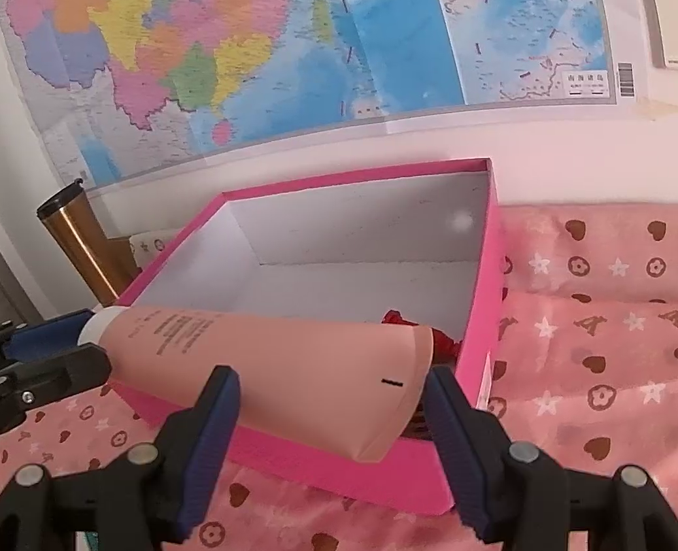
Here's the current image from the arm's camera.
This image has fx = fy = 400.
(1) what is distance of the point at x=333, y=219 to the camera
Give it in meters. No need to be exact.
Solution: 0.40 meters
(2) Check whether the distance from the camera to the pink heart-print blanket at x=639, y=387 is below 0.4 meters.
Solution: yes
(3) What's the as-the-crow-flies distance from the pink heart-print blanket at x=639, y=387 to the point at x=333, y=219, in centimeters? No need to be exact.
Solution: 31 centimeters
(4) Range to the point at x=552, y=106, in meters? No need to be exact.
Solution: 0.27 meters
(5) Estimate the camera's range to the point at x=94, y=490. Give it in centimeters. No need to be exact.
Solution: 6 centimeters
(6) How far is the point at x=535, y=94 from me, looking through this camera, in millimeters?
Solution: 274 millimeters
